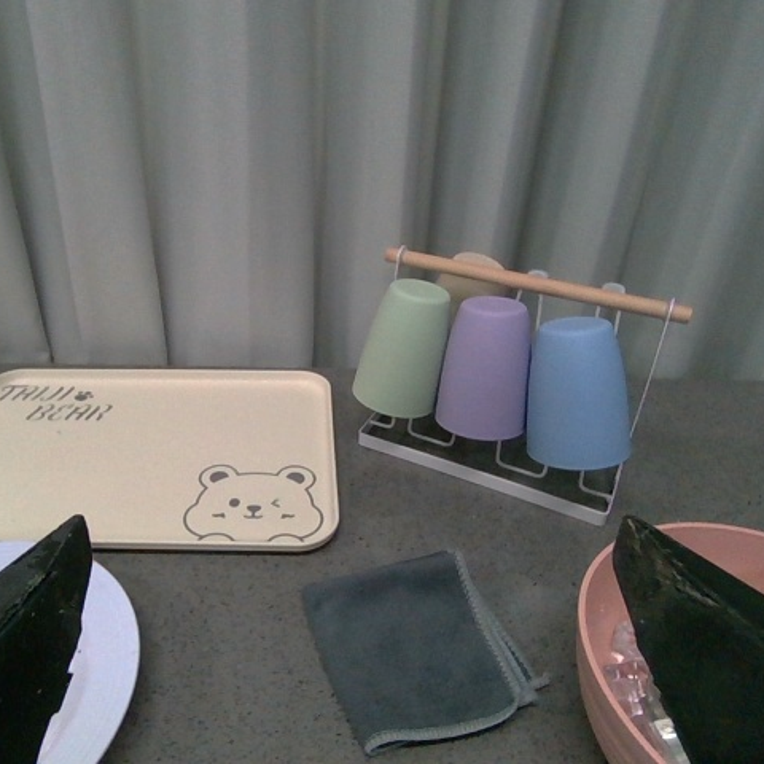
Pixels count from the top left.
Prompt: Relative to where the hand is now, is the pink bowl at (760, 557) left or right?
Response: Right

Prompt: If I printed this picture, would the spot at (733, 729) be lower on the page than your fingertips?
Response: Yes

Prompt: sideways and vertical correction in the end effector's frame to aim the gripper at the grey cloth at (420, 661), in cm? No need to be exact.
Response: 8 cm right / 29 cm down

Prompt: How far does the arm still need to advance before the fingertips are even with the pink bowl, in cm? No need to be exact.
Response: 21 cm

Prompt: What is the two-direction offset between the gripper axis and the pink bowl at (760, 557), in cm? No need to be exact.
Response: 28 cm right / 21 cm down

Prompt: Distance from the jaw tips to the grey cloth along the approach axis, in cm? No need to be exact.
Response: 19 cm

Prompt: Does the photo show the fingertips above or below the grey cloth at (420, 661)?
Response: Above

